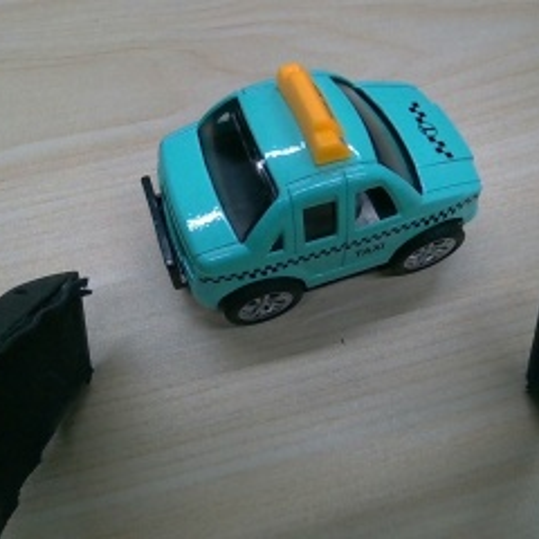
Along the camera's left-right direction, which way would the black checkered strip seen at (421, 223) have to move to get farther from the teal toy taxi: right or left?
right
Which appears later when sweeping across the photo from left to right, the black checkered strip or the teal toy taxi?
the black checkered strip
